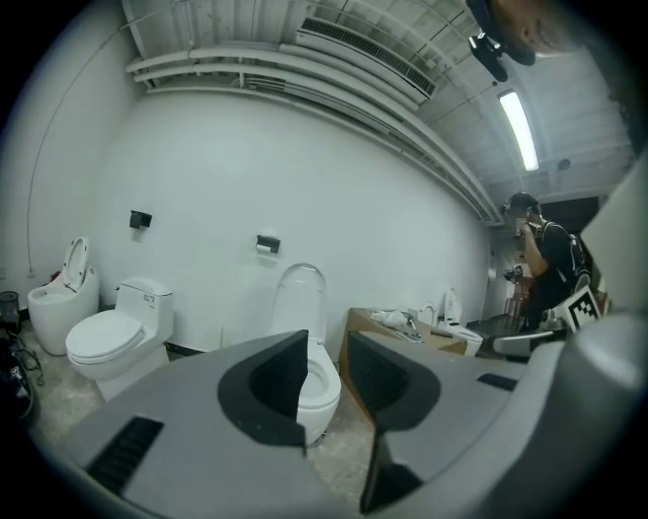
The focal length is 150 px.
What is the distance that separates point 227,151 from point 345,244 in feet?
4.29

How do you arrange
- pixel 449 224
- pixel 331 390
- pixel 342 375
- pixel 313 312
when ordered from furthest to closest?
pixel 449 224 → pixel 342 375 → pixel 313 312 → pixel 331 390

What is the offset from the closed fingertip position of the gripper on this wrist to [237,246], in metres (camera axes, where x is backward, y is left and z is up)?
(-0.941, 0.673, 0.142)

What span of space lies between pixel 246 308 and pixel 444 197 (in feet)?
9.60

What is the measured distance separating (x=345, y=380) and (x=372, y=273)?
1.02 meters

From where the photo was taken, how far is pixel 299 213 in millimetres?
1201

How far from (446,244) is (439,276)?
477 millimetres

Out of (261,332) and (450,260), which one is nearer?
(261,332)

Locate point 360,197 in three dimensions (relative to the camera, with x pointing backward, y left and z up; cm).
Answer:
(-138.7, -33.4, 59.0)

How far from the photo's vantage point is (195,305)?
3.058ft

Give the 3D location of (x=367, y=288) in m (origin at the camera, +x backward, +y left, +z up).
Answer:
(-1.406, -0.388, -0.283)

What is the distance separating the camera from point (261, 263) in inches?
43.76

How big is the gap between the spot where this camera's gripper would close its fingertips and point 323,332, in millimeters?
973

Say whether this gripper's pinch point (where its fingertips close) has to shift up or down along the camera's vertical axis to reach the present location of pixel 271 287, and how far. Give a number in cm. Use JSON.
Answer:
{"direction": "down", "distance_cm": 17.0}

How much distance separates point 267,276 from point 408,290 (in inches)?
58.06

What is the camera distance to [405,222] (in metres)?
1.58

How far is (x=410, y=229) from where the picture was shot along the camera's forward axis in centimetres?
160.4

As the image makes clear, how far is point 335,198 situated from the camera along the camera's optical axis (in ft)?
4.27

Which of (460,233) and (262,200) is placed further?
(460,233)

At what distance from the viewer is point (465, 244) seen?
6.946ft

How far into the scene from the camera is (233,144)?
3.287ft

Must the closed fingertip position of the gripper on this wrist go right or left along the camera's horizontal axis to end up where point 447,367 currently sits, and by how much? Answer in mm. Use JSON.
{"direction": "right", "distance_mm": 43}

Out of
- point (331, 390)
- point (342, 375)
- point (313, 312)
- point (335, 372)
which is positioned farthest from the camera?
point (342, 375)

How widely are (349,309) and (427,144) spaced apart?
6.536 ft

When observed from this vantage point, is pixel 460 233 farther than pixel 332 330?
Yes

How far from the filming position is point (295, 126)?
1.17 m

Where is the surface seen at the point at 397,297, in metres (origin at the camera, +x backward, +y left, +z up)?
(-1.535, -0.769, -0.421)
